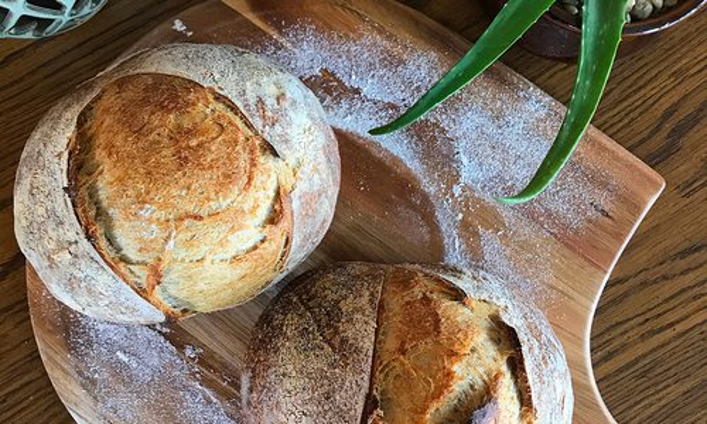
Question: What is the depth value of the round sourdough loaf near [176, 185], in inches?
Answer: 35.3 in.

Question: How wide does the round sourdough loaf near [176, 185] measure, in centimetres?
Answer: Maybe 21.0 cm.

